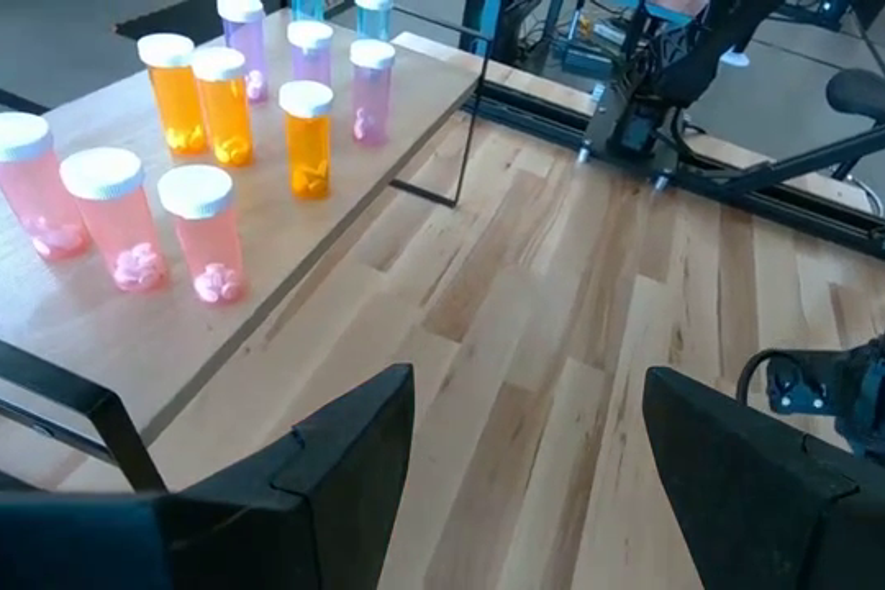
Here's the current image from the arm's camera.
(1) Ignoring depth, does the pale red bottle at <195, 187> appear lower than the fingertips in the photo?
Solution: No.
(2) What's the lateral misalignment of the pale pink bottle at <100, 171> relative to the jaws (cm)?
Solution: Left: 16.2 centimeters.
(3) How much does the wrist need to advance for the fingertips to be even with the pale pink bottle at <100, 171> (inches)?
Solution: Approximately 4.4 inches.
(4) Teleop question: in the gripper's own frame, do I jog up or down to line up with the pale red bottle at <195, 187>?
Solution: Up.
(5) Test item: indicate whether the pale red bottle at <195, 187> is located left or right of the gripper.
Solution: Left.
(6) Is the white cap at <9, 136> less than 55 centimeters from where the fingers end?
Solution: Yes.
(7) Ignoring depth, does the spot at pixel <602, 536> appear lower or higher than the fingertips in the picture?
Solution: Lower.
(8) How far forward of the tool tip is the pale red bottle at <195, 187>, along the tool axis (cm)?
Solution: Approximately 11.4 centimeters.
